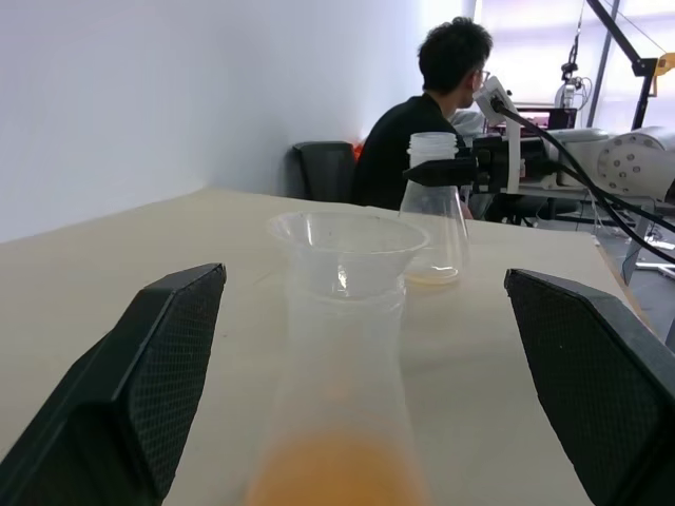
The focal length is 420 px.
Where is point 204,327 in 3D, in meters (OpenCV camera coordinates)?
(-0.027, 0.015, 0.085)

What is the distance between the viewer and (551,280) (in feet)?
0.283

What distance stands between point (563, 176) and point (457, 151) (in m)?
0.105

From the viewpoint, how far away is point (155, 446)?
6.4 centimetres

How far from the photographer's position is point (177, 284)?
0.079m

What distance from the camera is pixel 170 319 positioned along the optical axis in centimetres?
6.9

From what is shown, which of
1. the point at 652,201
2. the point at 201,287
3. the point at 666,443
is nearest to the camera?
the point at 666,443

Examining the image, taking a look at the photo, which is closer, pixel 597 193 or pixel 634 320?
pixel 634 320

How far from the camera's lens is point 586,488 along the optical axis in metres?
0.069

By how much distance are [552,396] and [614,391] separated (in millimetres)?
18

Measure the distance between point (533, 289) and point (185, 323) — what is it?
0.072 meters

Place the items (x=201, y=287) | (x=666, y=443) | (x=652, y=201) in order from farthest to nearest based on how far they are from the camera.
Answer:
(x=652, y=201), (x=201, y=287), (x=666, y=443)

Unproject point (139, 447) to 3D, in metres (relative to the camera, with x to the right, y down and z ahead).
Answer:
(-0.029, 0.029, 0.060)

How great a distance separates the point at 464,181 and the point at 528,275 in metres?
0.326

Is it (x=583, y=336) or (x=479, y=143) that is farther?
(x=479, y=143)

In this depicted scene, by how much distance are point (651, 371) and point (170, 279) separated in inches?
3.23

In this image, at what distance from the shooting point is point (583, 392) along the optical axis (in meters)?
0.070

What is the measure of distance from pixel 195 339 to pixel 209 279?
14mm

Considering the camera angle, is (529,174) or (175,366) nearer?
(175,366)

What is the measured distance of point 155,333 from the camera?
65 millimetres

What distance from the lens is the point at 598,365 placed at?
2.64 inches

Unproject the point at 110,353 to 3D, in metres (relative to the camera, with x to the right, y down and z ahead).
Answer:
(-0.034, 0.015, 0.061)

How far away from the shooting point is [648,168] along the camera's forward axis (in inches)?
13.51
